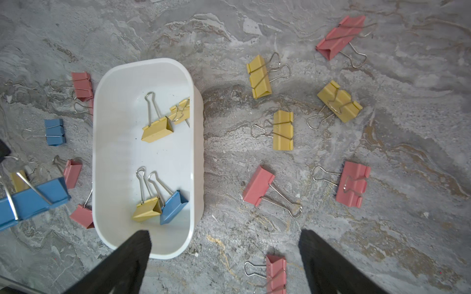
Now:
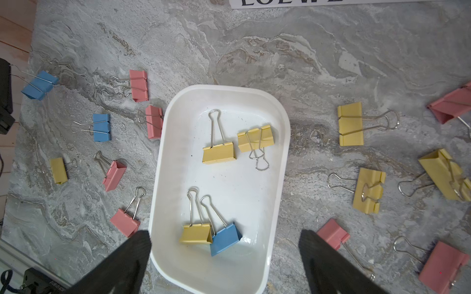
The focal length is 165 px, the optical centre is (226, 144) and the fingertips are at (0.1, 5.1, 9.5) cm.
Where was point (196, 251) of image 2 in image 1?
[149, 224]
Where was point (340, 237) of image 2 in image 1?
[267, 179]
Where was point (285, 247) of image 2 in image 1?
[226, 202]
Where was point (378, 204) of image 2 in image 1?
[292, 141]
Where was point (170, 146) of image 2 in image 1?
[106, 131]
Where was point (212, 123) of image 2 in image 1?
[149, 105]
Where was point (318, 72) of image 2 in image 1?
[228, 40]
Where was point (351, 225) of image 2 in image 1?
[276, 167]
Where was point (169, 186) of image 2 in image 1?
[112, 170]
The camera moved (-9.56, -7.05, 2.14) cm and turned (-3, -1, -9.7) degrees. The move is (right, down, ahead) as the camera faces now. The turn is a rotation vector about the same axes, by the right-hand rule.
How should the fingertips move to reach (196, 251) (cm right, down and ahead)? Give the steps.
In image 1: (149, 224)
Lens distortion: small
With the camera's turn undone = (149, 224) rotated by (3, 1, 9.7) degrees = (143, 200)
Disparity in x = 143 - 196 = -53 px
Pixels from centre = 143 - 226 = -83 px
Depth = (focal length × move right - pixels from centre × move ahead) / disparity = (165 × (-9.56) - (-83) × 2.14) / (-53) = (-1577.4 - (-177.62)) / (-53) = -1399.78 / (-53) = 26.4 cm
Right of the camera ≈ -4.7 cm
Down from the camera ≈ 15.9 cm
From the fingertips = (right, down, depth) - fingertips = (-4.7, 15.9, 26.4) - (0.1, 5.1, 9.5) = (-4.8, 10.8, 16.9) cm
Between the fingers? no
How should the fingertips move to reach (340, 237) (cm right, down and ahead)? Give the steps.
In image 1: (267, 179)
Lens distortion: small
With the camera's turn undone = (267, 179) rotated by (3, 1, 9.7) degrees = (264, 177)
Disparity in x = 264 - 340 = -76 px
Pixels from centre = 264 - 226 = 38 px
Depth = (focal length × move right - pixels from centre × move ahead) / disparity = (165 × (-9.56) - 38 × 2.14) / (-76) = (-1577.4 - 81.32) / (-76) = -1658.72 / (-76) = 21.8 cm
Right of the camera ≈ 15.3 cm
Down from the camera ≈ 11.4 cm
From the fingertips = (right, down, depth) - fingertips = (15.3, 11.4, 21.8) - (0.1, 5.1, 9.5) = (15.2, 6.3, 12.3) cm
Between the fingers? no
